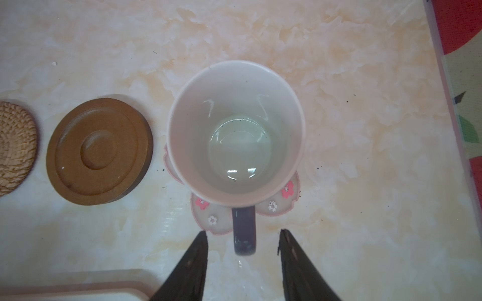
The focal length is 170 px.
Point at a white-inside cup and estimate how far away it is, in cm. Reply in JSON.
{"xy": [225, 90], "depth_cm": 13.2}
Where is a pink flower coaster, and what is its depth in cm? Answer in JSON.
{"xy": [213, 217], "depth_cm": 17.7}
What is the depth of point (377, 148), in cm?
19.3
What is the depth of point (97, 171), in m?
0.180
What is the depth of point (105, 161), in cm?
18.3
